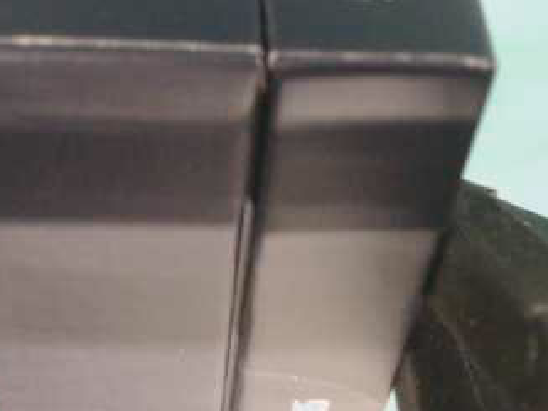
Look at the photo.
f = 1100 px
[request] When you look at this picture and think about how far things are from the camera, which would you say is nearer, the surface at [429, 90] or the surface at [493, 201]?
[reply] surface at [429, 90]
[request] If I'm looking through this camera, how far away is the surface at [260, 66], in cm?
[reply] 10.1
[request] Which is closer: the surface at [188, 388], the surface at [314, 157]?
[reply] surface at [314, 157]
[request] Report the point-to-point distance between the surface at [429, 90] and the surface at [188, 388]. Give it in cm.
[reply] 5.4
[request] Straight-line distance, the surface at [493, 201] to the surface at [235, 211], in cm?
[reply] 3.1
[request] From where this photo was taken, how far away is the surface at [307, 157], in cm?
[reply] 10.9
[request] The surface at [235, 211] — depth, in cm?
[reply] 11.5
